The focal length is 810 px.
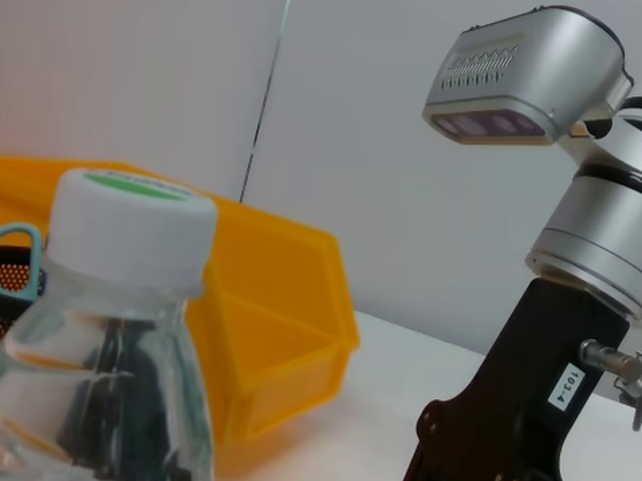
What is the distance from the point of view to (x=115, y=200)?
150mm

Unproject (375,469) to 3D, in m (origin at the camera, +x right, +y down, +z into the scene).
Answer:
(0.032, 0.135, 0.483)

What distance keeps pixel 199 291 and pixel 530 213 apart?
0.667 metres

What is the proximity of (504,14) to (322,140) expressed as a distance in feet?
0.715

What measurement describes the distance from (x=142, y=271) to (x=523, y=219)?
0.682 meters

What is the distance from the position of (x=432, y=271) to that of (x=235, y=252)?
353 mm

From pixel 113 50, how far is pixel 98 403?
0.467 metres

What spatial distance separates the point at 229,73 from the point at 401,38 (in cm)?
17.5

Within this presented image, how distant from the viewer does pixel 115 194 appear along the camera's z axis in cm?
15.1

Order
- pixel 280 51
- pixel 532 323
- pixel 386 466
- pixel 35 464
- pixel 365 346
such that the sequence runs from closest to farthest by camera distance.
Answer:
pixel 35 464 → pixel 532 323 → pixel 386 466 → pixel 365 346 → pixel 280 51

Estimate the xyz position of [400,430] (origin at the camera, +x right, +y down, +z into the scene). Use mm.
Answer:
(53, 128, 551)

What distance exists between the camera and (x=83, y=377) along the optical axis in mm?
156

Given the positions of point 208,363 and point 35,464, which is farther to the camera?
point 208,363

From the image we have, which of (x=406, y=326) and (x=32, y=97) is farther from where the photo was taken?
(x=406, y=326)

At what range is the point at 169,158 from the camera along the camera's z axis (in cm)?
70.6

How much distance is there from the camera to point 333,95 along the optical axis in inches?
32.67

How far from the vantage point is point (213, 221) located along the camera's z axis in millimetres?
164

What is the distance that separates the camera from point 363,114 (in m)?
0.824

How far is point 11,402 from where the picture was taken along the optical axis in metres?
0.154

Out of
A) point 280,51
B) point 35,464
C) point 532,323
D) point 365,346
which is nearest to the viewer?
point 35,464

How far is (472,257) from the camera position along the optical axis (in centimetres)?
81.3

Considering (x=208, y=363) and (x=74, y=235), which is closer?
(x=74, y=235)

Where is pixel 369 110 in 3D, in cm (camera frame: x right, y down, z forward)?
(4.9, -13.2, 82.2)
